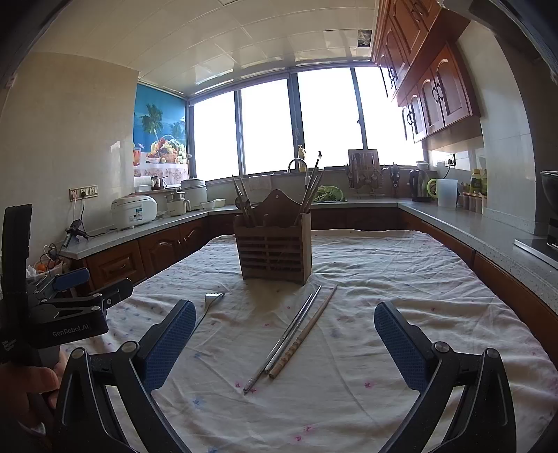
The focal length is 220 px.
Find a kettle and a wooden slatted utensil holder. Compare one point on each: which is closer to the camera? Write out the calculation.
Kettle: pixel (419, 178), depth ≈ 120.2 cm
Wooden slatted utensil holder: pixel (276, 249), depth ≈ 41.4 cm
Compare the depths: 41.4 < 120.2
Closer: wooden slatted utensil holder
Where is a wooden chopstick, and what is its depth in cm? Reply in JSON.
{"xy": [276, 370], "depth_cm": 19.9}
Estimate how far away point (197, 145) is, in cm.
232.0
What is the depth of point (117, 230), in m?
1.15
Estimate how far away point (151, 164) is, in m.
1.75
